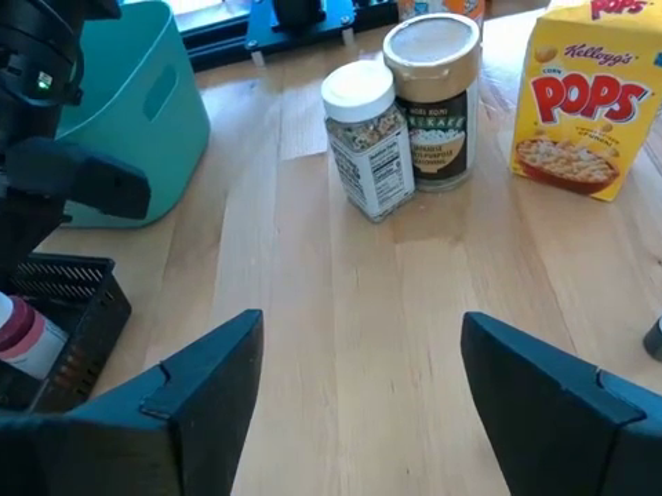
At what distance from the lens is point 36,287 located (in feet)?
1.174

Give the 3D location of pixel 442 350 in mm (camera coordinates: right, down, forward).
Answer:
(68, 63, 275)

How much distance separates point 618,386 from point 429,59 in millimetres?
235

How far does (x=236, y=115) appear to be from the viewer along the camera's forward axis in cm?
47.3

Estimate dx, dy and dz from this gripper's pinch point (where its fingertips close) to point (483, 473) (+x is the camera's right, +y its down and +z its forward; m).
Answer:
(0.072, 0.098, 0.123)

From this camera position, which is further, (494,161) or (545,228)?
(494,161)

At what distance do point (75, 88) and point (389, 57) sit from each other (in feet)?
0.629

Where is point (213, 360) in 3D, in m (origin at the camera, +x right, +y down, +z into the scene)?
(-0.020, 0.019, 0.076)

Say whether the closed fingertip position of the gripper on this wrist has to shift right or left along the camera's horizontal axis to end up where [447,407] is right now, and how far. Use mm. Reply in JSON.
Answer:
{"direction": "right", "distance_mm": 59}

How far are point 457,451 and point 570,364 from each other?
18.9cm

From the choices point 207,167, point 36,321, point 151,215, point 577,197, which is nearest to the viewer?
point 36,321

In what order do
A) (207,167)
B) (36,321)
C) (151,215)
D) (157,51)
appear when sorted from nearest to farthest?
(36,321), (157,51), (151,215), (207,167)

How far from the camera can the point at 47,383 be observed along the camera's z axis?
0.262 meters

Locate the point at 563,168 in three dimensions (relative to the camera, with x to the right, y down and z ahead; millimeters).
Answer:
(160, -55, 310)

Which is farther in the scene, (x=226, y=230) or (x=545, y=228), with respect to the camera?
(x=226, y=230)

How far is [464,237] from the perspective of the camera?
1.049ft

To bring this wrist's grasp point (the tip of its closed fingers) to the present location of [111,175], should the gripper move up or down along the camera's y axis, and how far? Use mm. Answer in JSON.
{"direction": "up", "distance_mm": 56}

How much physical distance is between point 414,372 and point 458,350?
3.0 cm

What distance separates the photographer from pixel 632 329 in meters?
0.258

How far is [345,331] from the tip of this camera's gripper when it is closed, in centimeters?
19.1

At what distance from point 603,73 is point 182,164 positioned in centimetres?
32.6

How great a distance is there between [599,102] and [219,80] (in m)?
0.401

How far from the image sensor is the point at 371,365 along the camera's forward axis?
0.917 feet

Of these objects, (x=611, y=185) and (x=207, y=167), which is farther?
(x=207, y=167)

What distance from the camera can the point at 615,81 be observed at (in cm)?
24.9

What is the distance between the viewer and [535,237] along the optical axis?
30.7 centimetres

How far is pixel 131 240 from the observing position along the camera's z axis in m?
0.395
